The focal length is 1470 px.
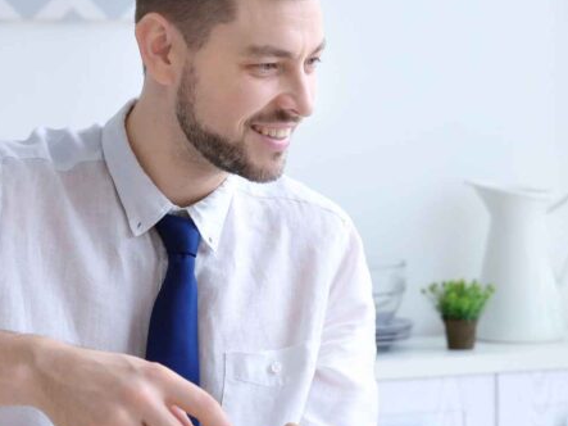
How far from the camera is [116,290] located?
205cm

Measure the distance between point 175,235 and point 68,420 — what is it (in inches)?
25.7

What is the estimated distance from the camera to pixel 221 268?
211 centimetres

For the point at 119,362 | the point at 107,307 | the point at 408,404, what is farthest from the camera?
the point at 408,404

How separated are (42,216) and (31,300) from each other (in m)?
0.12

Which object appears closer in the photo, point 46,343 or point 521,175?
point 46,343

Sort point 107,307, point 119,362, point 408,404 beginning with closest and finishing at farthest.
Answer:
1. point 119,362
2. point 107,307
3. point 408,404

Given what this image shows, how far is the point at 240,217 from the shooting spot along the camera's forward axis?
2161 mm

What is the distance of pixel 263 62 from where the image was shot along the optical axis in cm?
208

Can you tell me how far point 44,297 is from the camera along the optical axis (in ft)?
6.76

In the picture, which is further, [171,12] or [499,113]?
[499,113]

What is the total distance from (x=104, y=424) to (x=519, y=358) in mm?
2087

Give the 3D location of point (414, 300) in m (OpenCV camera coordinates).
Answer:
(0.33, 0.22, 3.68)

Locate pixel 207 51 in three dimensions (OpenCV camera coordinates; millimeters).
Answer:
(-109, -229, 2103)

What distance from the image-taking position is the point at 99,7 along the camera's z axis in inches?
133

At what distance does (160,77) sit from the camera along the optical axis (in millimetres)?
2161

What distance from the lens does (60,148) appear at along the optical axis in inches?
84.8

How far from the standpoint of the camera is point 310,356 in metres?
2.14

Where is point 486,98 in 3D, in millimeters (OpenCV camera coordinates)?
(515, -291, 3736)

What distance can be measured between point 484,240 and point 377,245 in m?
0.29

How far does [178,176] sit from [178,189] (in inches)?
0.8

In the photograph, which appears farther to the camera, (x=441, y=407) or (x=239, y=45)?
(x=441, y=407)

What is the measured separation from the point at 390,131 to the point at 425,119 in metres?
0.10
